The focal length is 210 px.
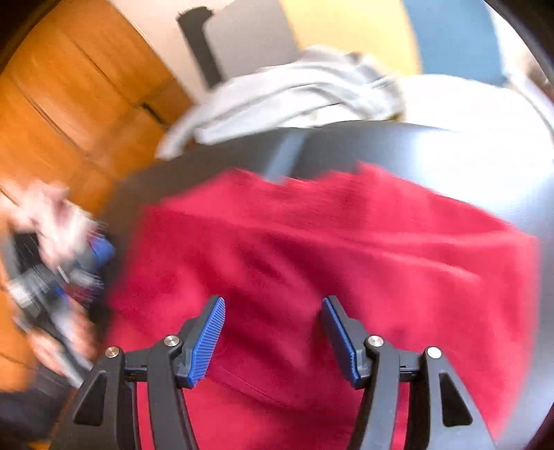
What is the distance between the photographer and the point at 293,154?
0.27 metres

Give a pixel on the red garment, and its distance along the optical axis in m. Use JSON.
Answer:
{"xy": [312, 249], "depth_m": 0.147}

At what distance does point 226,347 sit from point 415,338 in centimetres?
13.3

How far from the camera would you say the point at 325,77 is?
1.430 feet

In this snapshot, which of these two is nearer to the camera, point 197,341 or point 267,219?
point 197,341

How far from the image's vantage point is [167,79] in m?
0.92

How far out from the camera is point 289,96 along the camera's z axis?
470 mm

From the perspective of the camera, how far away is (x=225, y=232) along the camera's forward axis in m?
0.19

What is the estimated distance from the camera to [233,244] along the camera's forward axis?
179 mm

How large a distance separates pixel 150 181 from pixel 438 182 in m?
0.59

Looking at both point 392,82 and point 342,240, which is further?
point 392,82

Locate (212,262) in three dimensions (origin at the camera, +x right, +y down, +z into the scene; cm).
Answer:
(-5.3, 1.9, 18.5)

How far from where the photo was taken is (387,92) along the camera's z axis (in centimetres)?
43.2

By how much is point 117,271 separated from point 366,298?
444 mm

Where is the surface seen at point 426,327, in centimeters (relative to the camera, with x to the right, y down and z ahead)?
(9.1, 5.1, 9.5)

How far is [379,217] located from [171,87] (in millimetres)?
1433

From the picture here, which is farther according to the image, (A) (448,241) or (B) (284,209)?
(B) (284,209)

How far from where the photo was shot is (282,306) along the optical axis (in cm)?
13.9
